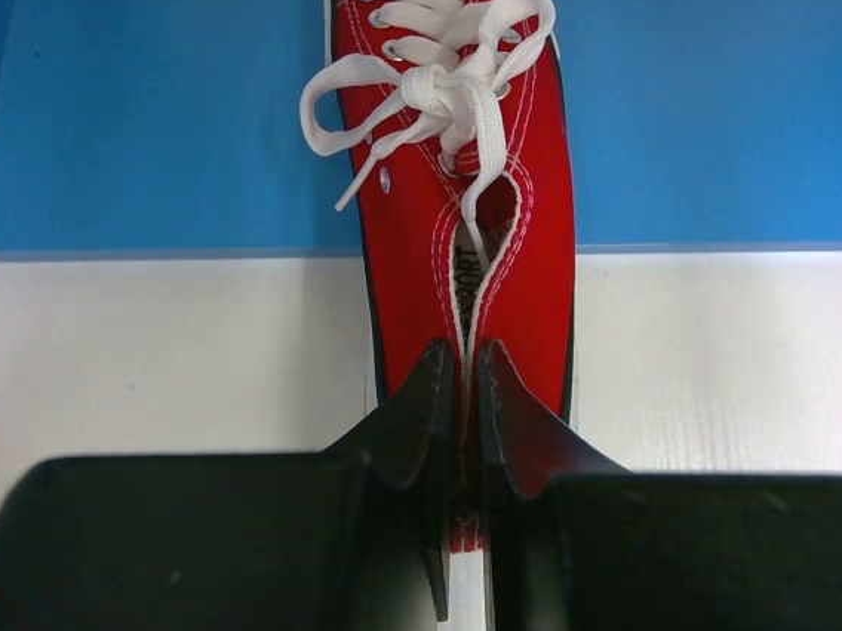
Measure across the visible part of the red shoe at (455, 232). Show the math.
Real size ≈ 6.0 cm
Edges: (363, 242), (572, 221)
Apparent size = √((572 − 363)² + (242 − 221)²) = 210 px
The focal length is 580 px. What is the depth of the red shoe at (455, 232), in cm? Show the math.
Depth = focal length × real size / apparent size = 580 × 6.0 / 210 = 16.6 cm
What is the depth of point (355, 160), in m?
0.18
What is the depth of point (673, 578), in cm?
3.0
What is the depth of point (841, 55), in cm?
26.9
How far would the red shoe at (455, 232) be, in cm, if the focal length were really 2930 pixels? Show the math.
Depth = focal length × real size / apparent size = 2930 × 6.0 / 210 = 83.7 cm
